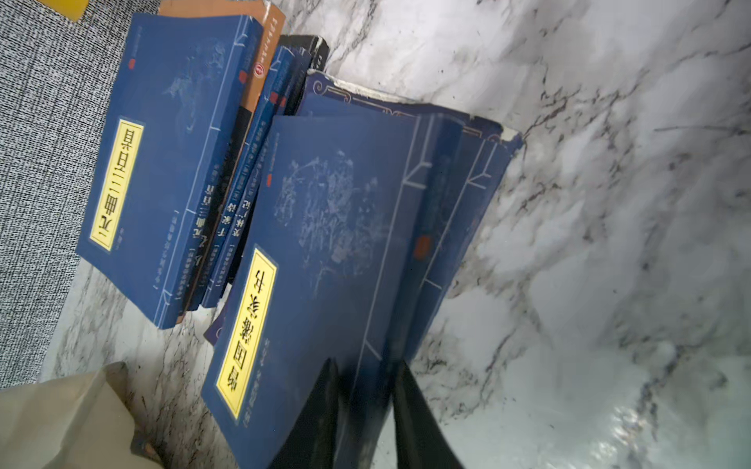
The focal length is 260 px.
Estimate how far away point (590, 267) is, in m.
0.121
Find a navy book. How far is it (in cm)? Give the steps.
Position in the image: (277, 77)
Opposite edges: (188, 308), (288, 48)
Size in pixels = √((288 - 188)² + (308 - 48)²) = 279 px
Actual size ≈ 17.7 cm
Distance from the camera = focal length · actual size / size in pixels = 260 · 17.7 / 279 = 16.5 cm
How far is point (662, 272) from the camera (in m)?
0.109
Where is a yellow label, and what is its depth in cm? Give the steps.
Position in the image: (129, 134)
Opposite edges: (99, 245), (132, 122)
Size in pixels = √((132 - 99)² + (245 - 122)²) = 127 px
Actual size ≈ 9.3 cm
Distance from the camera = focal length · actual size / size in pixels = 260 · 9.3 / 127 = 19.0 cm
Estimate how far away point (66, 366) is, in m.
0.461
